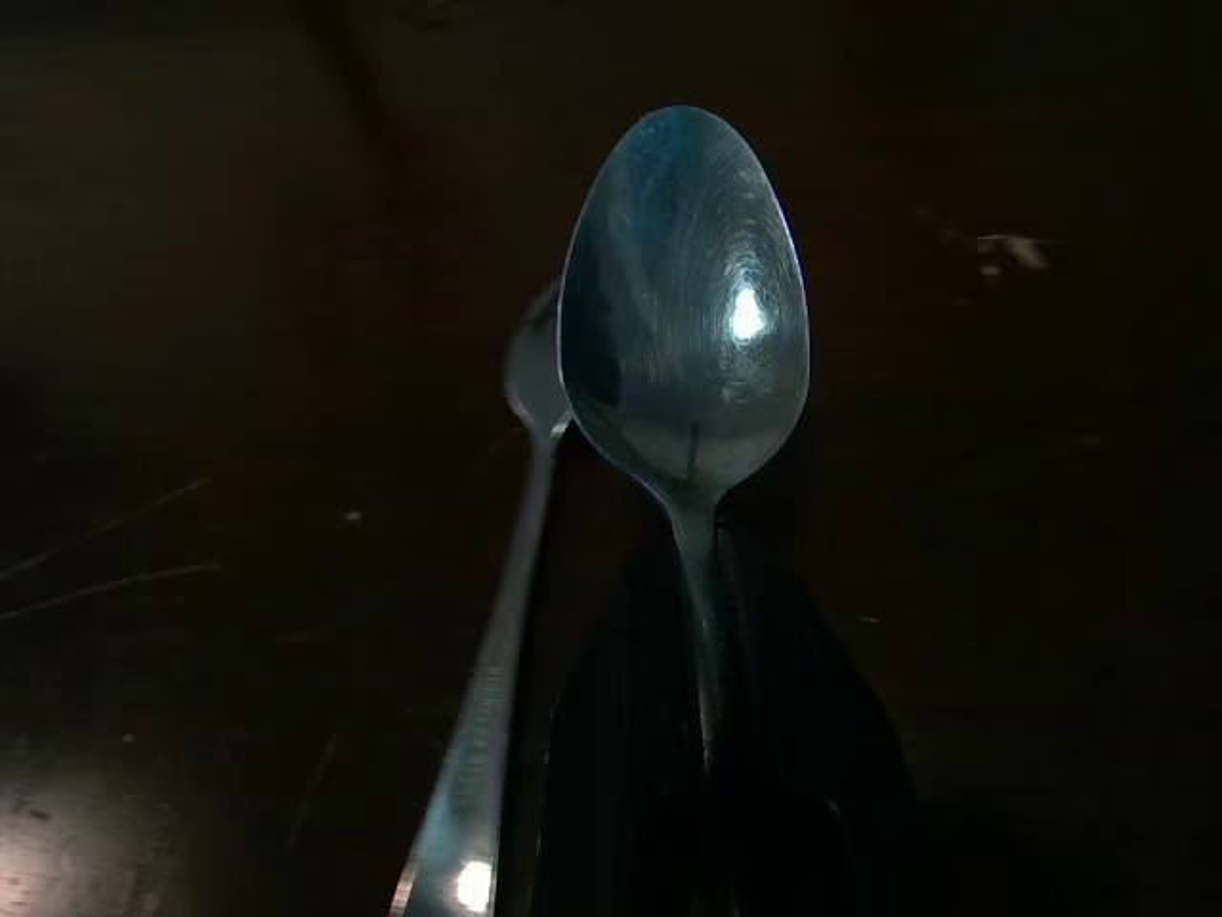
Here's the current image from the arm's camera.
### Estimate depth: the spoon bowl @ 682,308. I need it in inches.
~4.7 inches

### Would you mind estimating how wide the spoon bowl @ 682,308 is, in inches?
~1.6 inches

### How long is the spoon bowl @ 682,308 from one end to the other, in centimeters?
~6.3 centimeters

